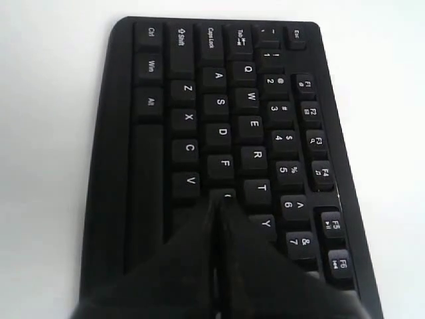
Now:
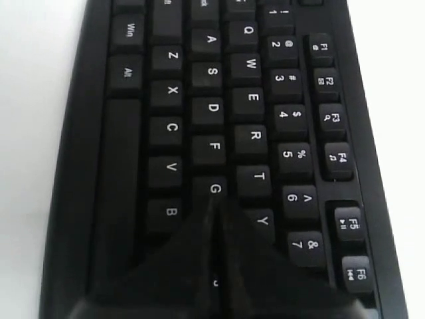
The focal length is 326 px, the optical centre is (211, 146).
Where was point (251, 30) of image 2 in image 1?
[250, 69]
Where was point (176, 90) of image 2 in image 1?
[191, 116]
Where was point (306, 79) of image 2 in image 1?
[295, 109]
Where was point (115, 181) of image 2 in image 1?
[145, 193]
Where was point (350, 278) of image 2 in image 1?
[335, 267]
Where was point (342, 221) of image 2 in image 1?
[327, 223]
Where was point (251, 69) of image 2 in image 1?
[251, 101]
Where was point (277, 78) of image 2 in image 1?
[272, 108]
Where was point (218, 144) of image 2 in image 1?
[228, 162]
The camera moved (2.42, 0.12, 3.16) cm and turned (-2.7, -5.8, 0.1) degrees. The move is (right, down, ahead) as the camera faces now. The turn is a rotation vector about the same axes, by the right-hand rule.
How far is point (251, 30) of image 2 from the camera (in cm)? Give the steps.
In image 1: (250, 69)
Lens distortion: small
Corrected for the turn = (250, 69) rotated by (2.7, 5.8, -0.1) degrees = (285, 51)
Shift in x = 285 - 251 = 34 px
Pixels from centre = 285 - 211 = 74 px
Depth = (focal length * move right - pixels from centre * move ahead) / shift = (326 * 2.42 - 74 * 3.16) / 34 = (788.92 - 233.84) / 34 = 555.08 / 34 = 16.3 cm
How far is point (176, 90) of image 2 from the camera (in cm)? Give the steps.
In image 1: (191, 116)
Lens distortion: small
Corrected for the turn = (191, 116) rotated by (2.7, 5.8, -0.1) degrees = (224, 100)
Shift in x = 224 - 176 = 48 px
Pixels from centre = 224 - 211 = 13 px
Depth = (focal length * move right - pixels from centre * move ahead) / shift = (326 * 2.42 - 13 * 3.16) / 48 = (788.92 - 41.08) / 48 = 747.84 / 48 = 15.6 cm
